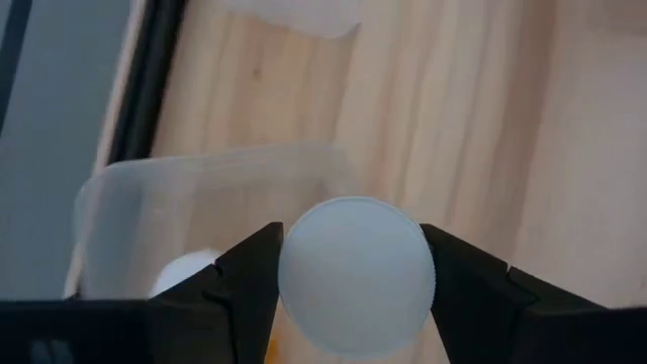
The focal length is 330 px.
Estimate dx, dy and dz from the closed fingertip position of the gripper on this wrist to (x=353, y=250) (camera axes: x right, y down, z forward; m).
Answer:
(-0.002, -0.001, -0.016)

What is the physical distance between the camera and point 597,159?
0.231 metres

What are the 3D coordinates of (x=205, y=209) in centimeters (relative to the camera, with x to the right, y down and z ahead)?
(-8.7, 1.8, 23.5)

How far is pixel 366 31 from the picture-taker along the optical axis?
0.239 meters

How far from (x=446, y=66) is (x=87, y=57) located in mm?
264

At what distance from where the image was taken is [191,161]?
0.777 feet

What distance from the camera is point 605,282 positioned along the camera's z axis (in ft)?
0.750

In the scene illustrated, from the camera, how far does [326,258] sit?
0.094m

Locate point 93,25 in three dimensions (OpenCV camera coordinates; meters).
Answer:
(-0.173, -0.119, 0.241)

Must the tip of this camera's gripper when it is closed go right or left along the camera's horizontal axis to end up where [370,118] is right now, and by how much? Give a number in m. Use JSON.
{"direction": "right", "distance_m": 0.022}

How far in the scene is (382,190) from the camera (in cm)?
23.4

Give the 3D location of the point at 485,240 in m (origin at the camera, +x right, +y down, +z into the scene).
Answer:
(0.114, 0.039, 0.232)

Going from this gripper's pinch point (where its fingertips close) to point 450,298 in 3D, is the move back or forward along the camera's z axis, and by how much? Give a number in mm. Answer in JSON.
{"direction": "back", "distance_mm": 26}

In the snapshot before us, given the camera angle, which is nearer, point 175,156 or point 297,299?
point 297,299

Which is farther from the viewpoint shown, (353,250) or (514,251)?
(514,251)

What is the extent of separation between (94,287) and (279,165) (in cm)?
16.0

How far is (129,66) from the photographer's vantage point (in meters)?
0.230

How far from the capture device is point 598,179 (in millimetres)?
231

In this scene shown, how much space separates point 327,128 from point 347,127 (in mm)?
15

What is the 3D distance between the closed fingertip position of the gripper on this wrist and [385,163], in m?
0.134

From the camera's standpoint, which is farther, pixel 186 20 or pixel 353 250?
pixel 186 20

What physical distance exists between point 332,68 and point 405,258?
18.2 centimetres

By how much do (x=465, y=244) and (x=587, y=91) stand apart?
0.225 metres

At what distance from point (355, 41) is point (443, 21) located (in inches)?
2.60

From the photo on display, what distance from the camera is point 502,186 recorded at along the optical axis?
0.763ft
